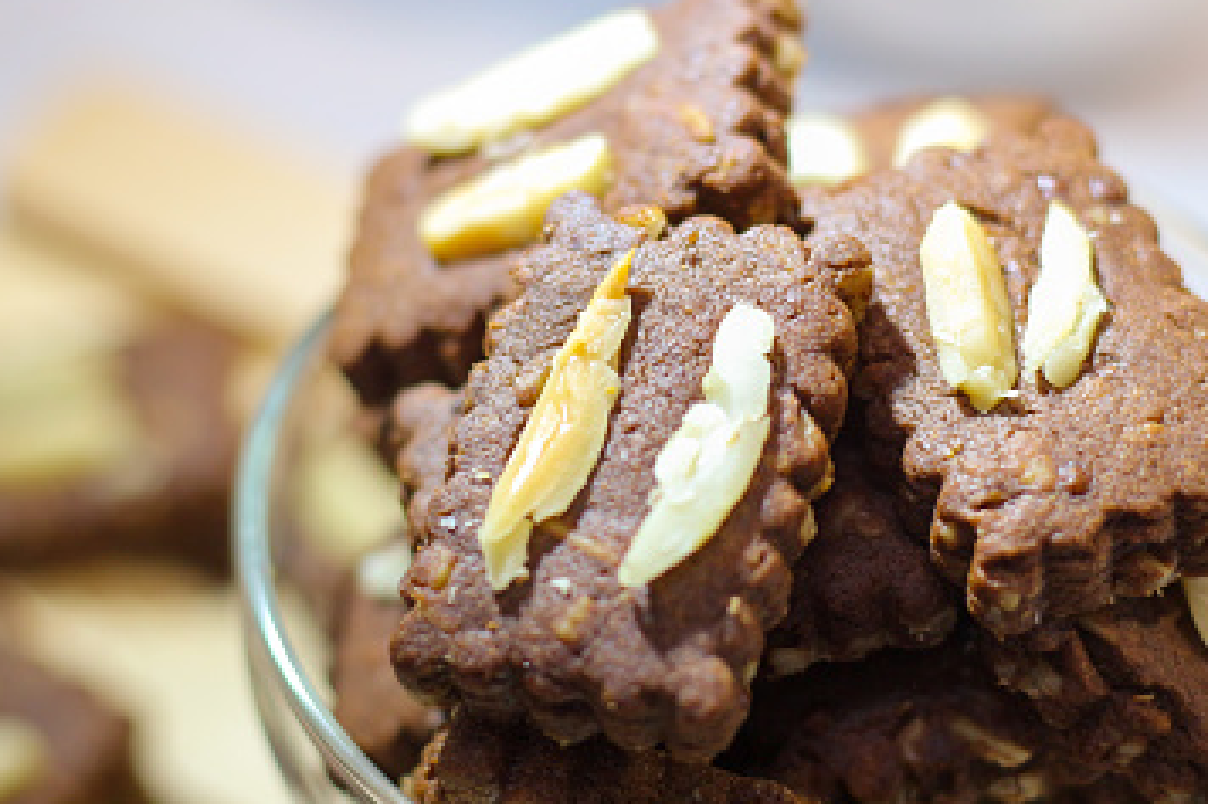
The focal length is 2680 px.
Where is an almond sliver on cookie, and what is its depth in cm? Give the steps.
Location: (558, 432)
Edges: (493, 588), (632, 252)
Size in the image = √((632 - 493)² + (588 - 252)²) = 364 px
Actual size ≈ 2.4 cm
Distance from the camera = focal length × actual size / size in the image = 2680 × 2.4 / 364 = 17.7 cm
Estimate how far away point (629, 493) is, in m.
0.179
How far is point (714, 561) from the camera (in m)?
0.175
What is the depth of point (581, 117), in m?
0.207
